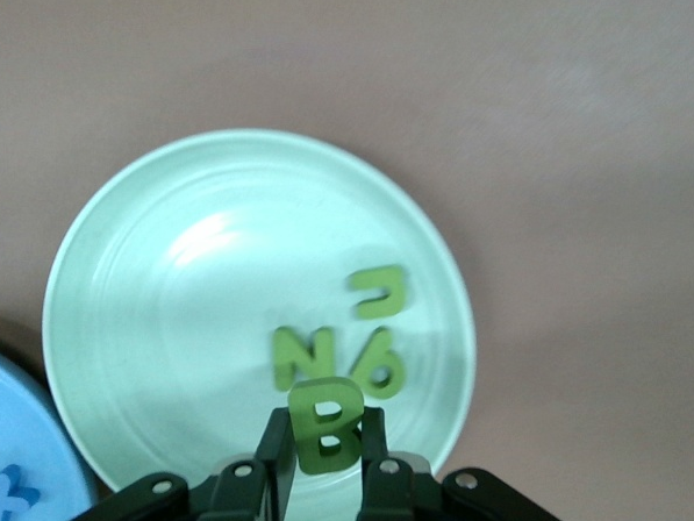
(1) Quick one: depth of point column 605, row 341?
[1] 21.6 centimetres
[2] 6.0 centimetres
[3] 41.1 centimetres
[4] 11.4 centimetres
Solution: [1]
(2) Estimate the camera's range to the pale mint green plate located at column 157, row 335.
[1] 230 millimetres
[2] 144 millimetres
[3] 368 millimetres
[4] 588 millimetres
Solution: [1]
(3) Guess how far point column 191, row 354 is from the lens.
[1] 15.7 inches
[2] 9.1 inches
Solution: [2]
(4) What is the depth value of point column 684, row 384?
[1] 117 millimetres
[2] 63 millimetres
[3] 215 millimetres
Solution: [3]
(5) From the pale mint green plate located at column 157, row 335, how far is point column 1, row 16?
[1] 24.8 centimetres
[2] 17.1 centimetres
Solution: [2]
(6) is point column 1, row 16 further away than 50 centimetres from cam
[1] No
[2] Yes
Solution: [1]
